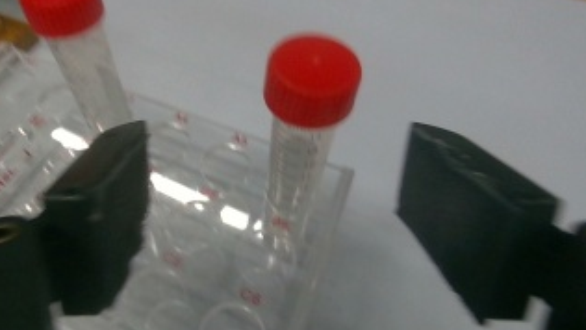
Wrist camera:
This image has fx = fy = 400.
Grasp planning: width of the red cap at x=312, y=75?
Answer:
19 millimeters
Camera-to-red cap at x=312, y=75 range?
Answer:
85 millimeters
